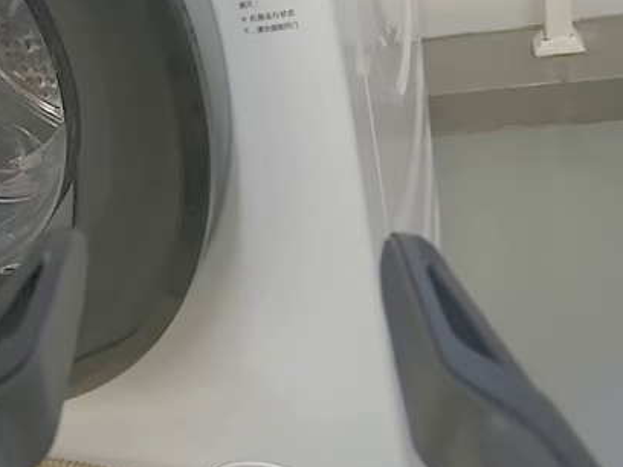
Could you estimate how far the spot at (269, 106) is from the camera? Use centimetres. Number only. 38
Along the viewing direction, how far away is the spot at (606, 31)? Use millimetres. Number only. 1142
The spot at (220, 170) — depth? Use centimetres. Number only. 38
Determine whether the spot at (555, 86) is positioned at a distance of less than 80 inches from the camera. Yes.
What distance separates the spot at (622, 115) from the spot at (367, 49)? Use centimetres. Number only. 78
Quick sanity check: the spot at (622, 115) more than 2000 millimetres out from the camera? No.
